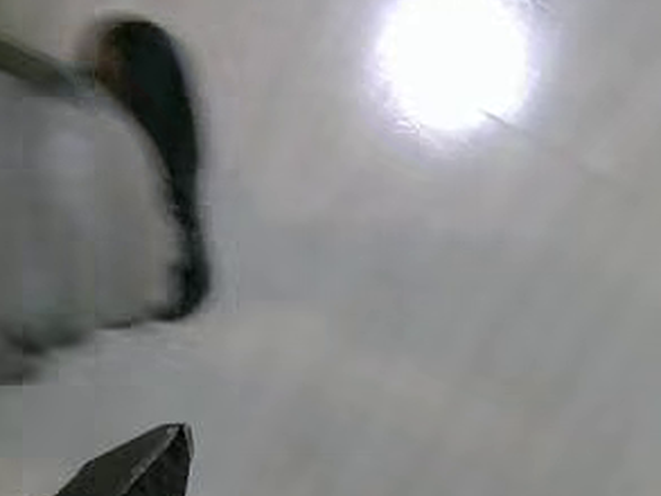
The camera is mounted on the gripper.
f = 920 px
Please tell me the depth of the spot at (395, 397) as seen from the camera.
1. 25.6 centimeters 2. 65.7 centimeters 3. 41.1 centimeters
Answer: 2.
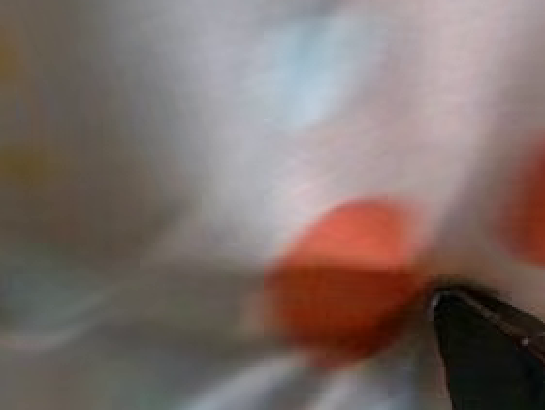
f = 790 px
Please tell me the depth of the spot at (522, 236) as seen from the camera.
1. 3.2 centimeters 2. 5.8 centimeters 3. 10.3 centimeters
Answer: 3.
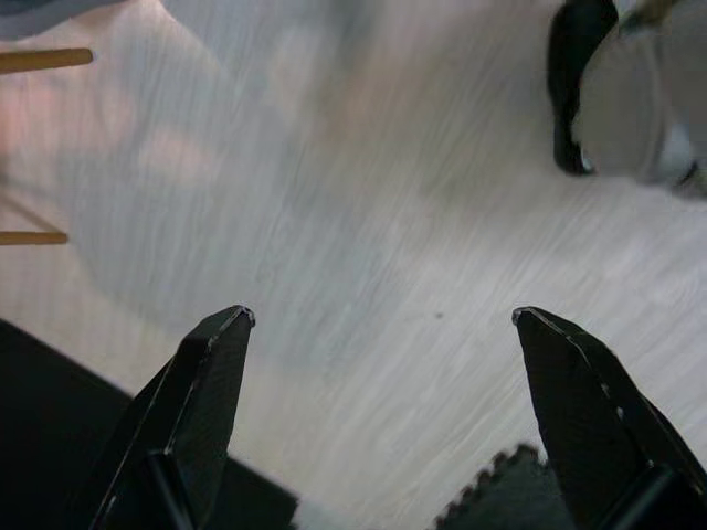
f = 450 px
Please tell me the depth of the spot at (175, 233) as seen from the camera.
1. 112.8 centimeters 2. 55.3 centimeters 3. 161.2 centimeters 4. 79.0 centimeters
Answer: 4.
